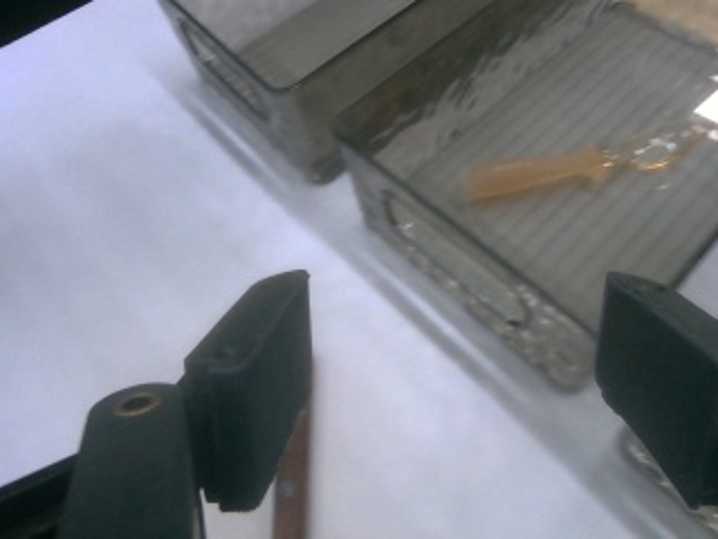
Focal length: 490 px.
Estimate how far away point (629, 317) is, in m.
0.085
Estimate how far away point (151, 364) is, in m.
0.253
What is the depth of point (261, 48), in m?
0.359
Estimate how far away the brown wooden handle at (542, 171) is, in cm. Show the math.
Actual size ≈ 7.7 cm
Endpoints: (471, 183), (606, 162)
Size in the image = √((606 − 471)² + (183 − 162)²) = 137 px
Depth = focal length × actual size ÷ size in the image = 490 × 7.7 ÷ 137 = 27.5 cm
